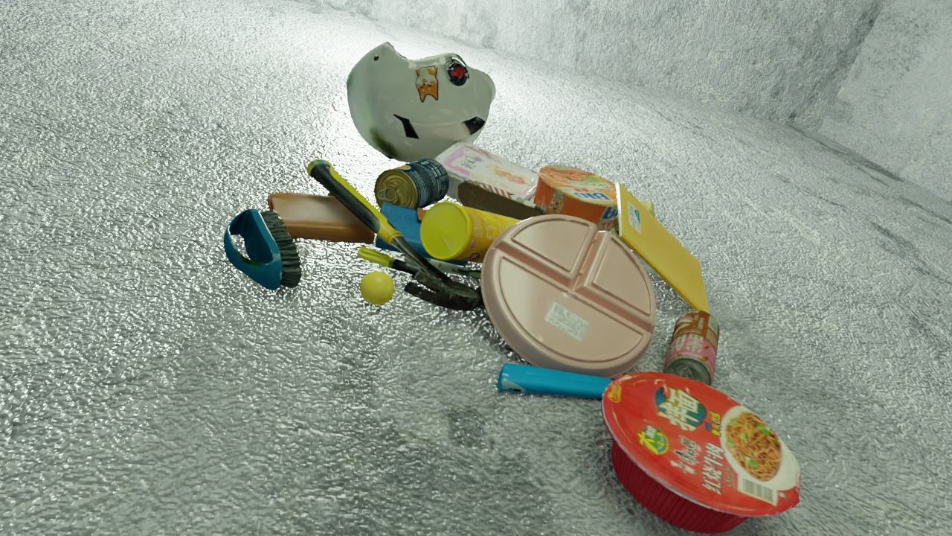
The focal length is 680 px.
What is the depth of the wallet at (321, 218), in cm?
93.6
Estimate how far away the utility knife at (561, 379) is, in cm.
75.1
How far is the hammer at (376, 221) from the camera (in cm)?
88.2
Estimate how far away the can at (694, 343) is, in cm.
85.6
